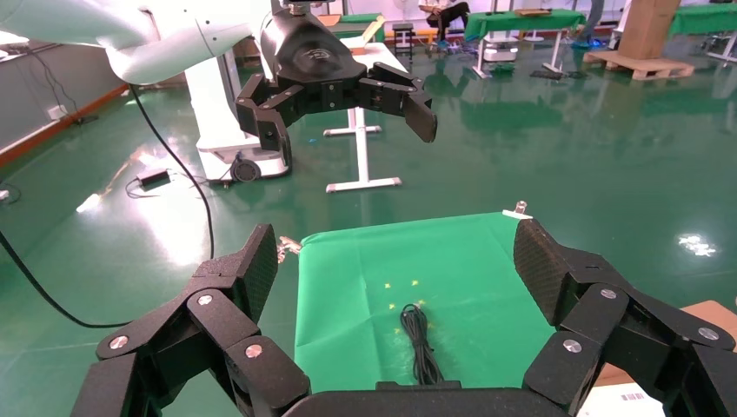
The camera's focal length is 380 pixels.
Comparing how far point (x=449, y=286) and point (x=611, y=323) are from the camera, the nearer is point (x=611, y=323).
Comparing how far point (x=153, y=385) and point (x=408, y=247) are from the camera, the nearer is point (x=153, y=385).
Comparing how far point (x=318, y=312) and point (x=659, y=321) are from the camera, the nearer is point (x=659, y=321).
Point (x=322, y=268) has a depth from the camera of eighty-six centimetres.
